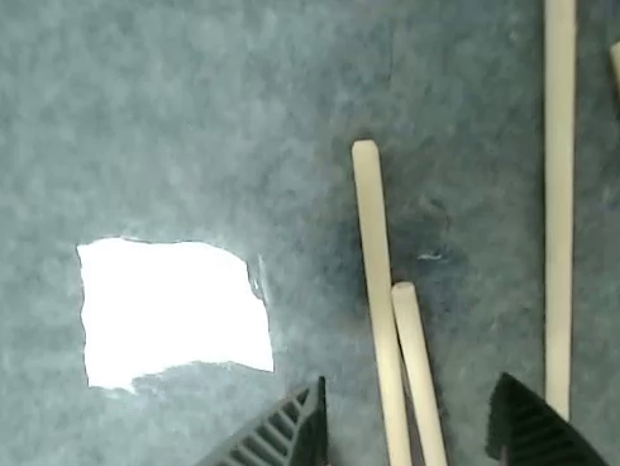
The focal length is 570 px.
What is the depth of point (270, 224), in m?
0.125
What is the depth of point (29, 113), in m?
0.115
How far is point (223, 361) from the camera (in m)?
0.142
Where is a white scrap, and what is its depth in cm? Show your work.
Location: (171, 310)
Endpoints: (81, 317), (265, 305)
Span in the image = sqrt((265 - 81)^2 + (317 - 305)^2) = 184 px
Real span ≈ 4.4 cm
Depth = focal length * real span / span in the image = 570 * 4.4 / 184 = 13.6 cm
